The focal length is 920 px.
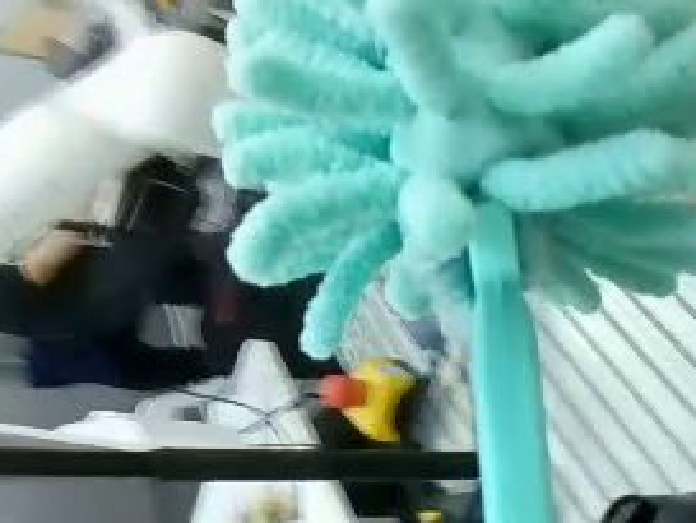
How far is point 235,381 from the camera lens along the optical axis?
1218 mm

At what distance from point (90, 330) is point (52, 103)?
82.78 inches

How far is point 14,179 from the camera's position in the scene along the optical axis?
2.642ft

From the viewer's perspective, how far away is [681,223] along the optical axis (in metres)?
0.15

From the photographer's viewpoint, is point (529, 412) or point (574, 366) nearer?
point (529, 412)

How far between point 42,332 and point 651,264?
112.61 inches

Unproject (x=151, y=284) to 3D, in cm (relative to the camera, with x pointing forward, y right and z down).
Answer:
(284.6, -61.8, 6.3)

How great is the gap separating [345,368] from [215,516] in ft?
0.96

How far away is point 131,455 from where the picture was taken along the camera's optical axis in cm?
59.8

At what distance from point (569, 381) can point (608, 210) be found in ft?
2.21

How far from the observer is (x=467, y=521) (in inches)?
33.41

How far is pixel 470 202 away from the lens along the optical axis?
0.15 m

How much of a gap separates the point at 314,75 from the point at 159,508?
3.71 m

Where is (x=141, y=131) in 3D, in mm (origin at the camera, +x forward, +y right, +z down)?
(817, -188, -119)

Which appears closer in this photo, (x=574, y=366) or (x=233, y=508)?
(x=574, y=366)

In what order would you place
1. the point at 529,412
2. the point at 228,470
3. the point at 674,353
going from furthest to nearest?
the point at 674,353 → the point at 228,470 → the point at 529,412

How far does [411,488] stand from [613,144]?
2.902 feet

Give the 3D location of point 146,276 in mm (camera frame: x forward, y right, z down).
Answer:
(2828, -630, 38)

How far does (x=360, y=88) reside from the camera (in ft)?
0.50

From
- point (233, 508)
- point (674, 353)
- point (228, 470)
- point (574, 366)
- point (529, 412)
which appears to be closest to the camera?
point (529, 412)

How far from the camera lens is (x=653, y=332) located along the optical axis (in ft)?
2.35

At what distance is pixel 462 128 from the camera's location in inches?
5.71
